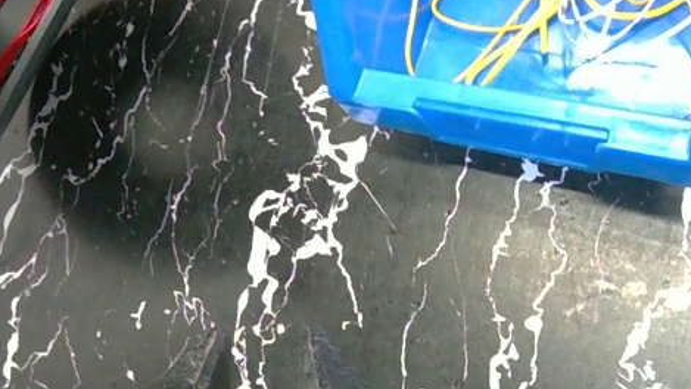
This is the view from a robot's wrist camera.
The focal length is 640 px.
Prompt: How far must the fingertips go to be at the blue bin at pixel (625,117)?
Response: Approximately 16.2 centimetres

